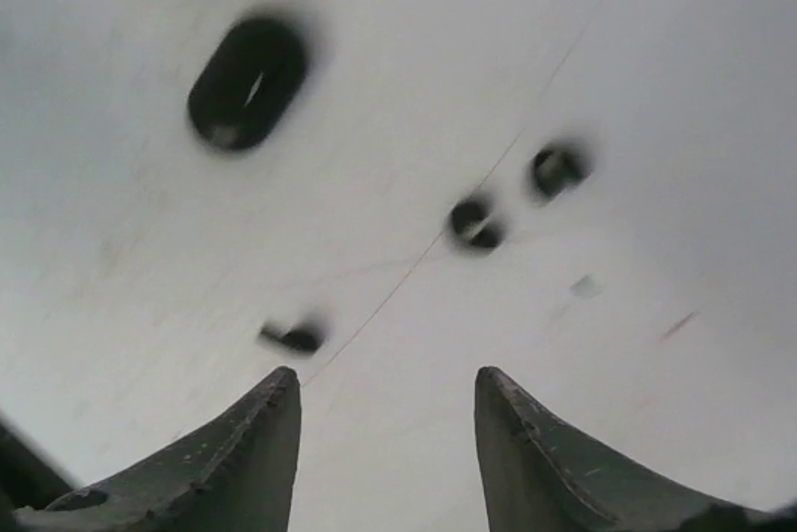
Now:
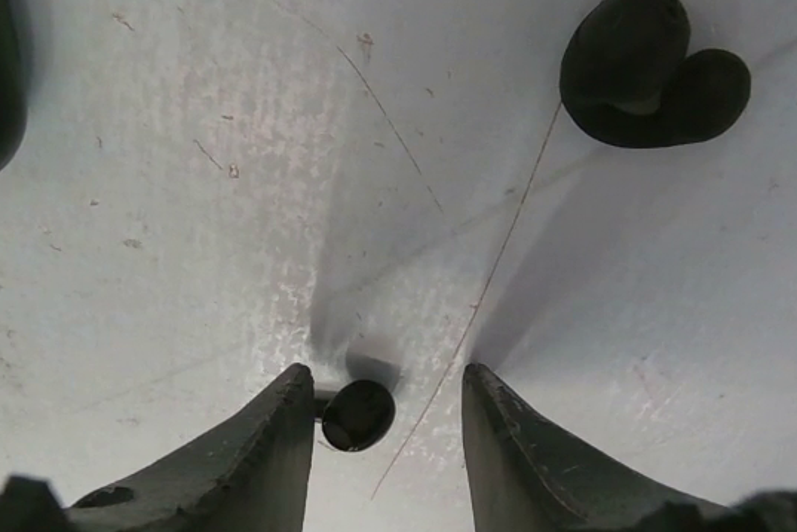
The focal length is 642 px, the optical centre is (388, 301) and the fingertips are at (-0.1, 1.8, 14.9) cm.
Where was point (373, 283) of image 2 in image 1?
[339, 278]
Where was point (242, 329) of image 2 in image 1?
[266, 279]
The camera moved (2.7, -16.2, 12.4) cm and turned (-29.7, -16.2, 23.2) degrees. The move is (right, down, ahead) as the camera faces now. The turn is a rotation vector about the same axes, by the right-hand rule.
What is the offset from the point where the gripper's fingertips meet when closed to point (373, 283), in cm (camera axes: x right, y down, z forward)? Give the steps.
Same point in image 1: (339, 278)
Lens distortion: small
Corrected for the turn = (339, 278) rotated by (29.7, 16.2, -23.2) degrees = (445, -106)
Shift in y = -106 - 283 = -389 px
Pixels from centre = -106 - 301 = -407 px
Depth = (focal length × move down - pixels from centre × move ahead) / shift = (642 × (-16.2) - (-407) × 12.4) / (-389) = (-10400.4 - (-5046.8)) / (-389) = -5353.6 / (-389) = 13.8 cm
Right of the camera = (x - centre x) × depth / focal length = (373 - 388) × 13.8 / 642 = -0.3 cm
Down from the camera = (y - centre y) × depth / focal length = (283 - 301) × 13.8 / 642 = -0.4 cm
Offset = (right, down, depth) - fingertips = (-0.3, -0.4, 13.8) - (-0.1, 1.8, 14.9) = (-0.2, -2.2, -1.1) cm
Between the fingers? no
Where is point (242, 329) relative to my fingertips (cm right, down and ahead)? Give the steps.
Same point in image 1: (266, 279)
Lens distortion: small
Corrected for the turn = (266, 279) rotated by (29.7, 16.2, -23.2) degrees = (370, -61)
Shift in y = -61 - 329 = -390 px
Pixels from centre = -61 - 301 = -362 px
Depth = (focal length × move down - pixels from centre × move ahead) / shift = (642 × (-16.2) - (-362) × 12.4) / (-390) = (-10400.4 - (-4488.8)) / (-390) = -5911.6 / (-390) = 15.2 cm
Right of the camera = (x - centre x) × depth / focal length = (242 - 388) × 15.2 / 642 = -3.5 cm
Down from the camera = (y - centre y) × depth / focal length = (329 - 301) × 15.2 / 642 = 0.7 cm
Offset = (right, down, depth) - fingertips = (-3.5, 0.7, 15.2) - (-0.1, 1.8, 14.9) = (-3.4, -1.1, 0.3) cm
Between the fingers? maybe
